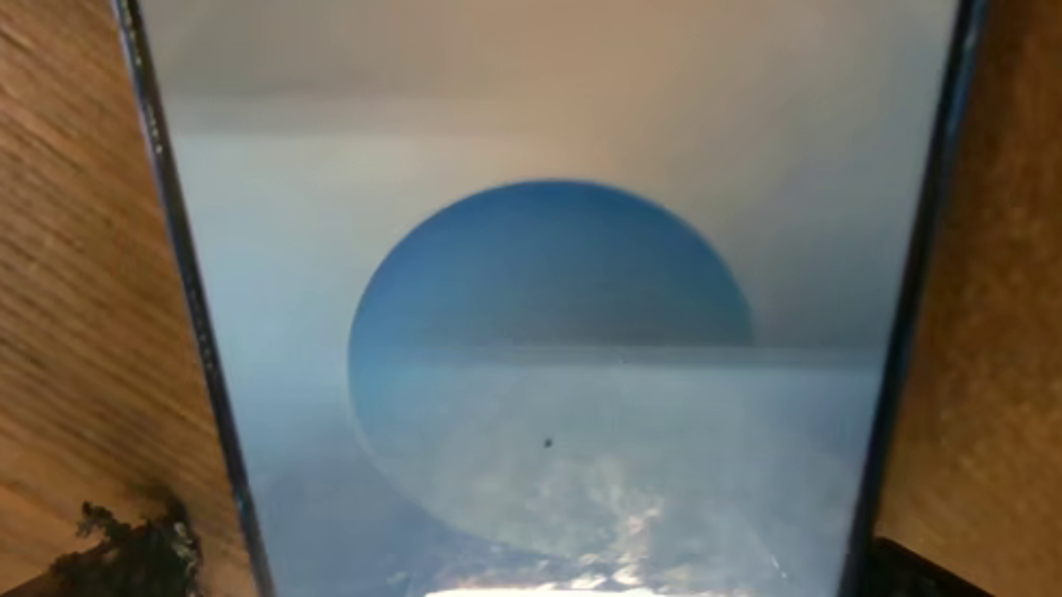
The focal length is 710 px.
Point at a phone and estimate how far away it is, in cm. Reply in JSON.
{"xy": [552, 154], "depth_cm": 7.2}
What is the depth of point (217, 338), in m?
0.082
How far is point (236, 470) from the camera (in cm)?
9.1
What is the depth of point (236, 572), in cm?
10.1
